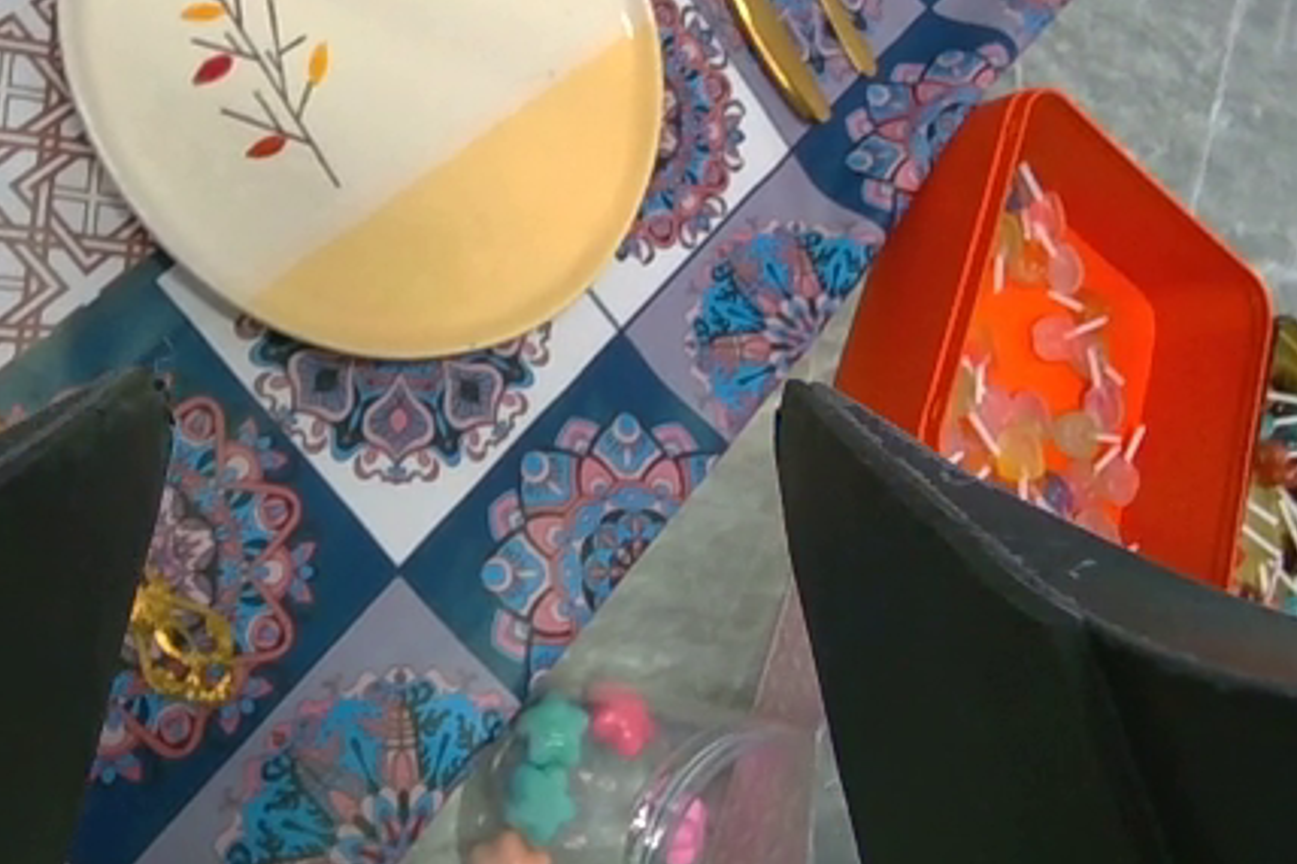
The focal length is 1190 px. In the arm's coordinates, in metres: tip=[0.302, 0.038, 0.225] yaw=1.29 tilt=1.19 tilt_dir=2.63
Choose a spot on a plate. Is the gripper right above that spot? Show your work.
Plate: pixel (362, 59)
Going straight down, the gripper lands at: (114, 483)
Gap right in the picture: about 0.063 m
Gap up in the picture: about 0.137 m
Picture right, in the arm's axes = (cos(yaw), sin(yaw)) = (cos(1.29), sin(1.29)) = (0.277, 0.961)
Picture up, in the arm's axes = (-sin(yaw), cos(yaw)) = (-0.961, 0.277)
Move = gap right * picture right + gap up * picture up = 0.063 * (0.277, 0.961) + 0.137 * (-0.961, 0.277) = (-0.114, 0.098) m
Goal = tip + move = (0.302, 0.038) + (-0.114, 0.098) = (0.188, 0.136) m
Length of the move = sqrt((-0.114)^2 + 0.098^2) = 0.150 m
Lined up (within 0.02 m)? 0.150 >= 0.02, so no
